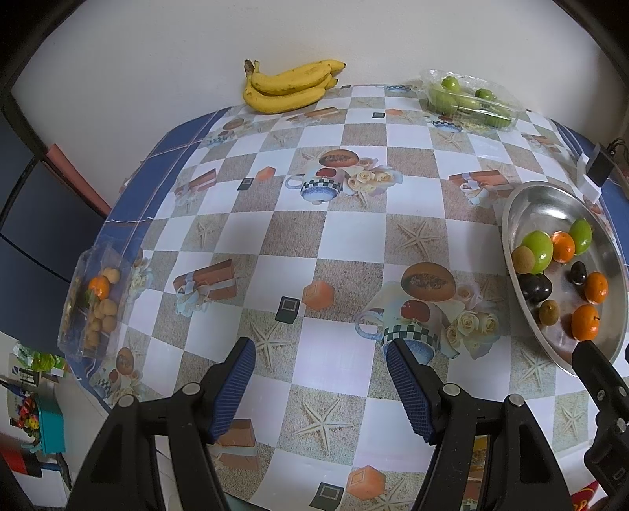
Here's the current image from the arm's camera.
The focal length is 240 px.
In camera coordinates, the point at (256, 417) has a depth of 19 cm.
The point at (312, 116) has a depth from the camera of 36 cm.
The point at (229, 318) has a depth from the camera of 23 cm.
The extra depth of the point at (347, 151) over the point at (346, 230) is 5 cm.
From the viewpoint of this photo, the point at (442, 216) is 23 cm away.
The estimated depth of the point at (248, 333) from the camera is 22 cm.
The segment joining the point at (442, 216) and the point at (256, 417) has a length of 27 cm.
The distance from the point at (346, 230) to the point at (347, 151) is 13 cm.
